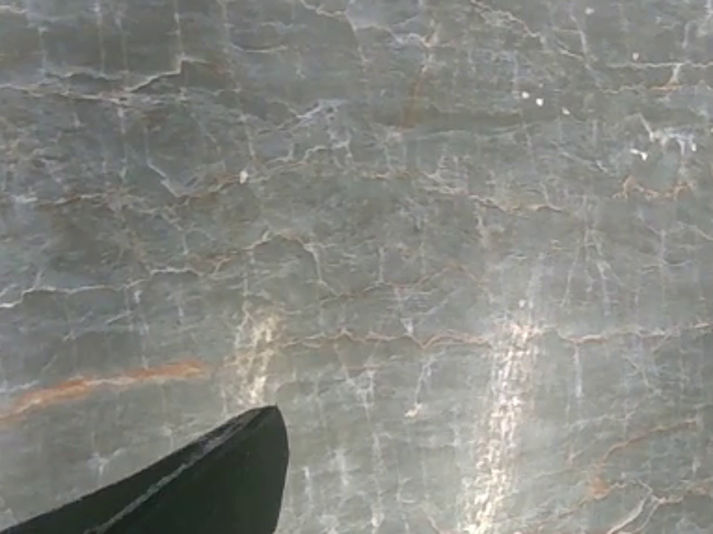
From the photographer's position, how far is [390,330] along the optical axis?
11.89 inches

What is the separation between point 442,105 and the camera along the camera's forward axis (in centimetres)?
30.3

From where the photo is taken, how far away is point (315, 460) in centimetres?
29.5

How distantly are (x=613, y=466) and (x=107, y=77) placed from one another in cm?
25.6

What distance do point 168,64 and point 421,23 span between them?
8.9cm

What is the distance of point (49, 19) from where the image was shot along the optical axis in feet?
0.827

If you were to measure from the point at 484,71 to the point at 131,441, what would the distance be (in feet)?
0.590

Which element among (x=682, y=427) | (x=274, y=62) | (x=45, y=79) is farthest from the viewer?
(x=682, y=427)

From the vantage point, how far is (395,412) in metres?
0.306

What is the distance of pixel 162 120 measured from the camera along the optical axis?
266 millimetres

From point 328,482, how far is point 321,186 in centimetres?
10.6

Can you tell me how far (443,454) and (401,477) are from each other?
0.78 inches

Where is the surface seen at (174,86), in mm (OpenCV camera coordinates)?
(-53, -54, 267)

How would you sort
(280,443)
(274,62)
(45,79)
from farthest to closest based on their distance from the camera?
(274,62)
(45,79)
(280,443)

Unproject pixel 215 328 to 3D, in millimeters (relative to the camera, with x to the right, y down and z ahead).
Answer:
(-44, 21, 277)

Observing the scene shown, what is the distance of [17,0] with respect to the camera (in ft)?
0.817

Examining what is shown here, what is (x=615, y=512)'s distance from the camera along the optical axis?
0.357 meters

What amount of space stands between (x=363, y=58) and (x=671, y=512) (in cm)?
25.8

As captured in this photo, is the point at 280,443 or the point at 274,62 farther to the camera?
the point at 274,62

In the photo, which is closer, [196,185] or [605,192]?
[196,185]

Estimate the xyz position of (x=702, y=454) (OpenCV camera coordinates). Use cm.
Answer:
(17.3, 9.5, 37.7)

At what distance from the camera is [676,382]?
0.365m

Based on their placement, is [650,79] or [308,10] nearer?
[308,10]
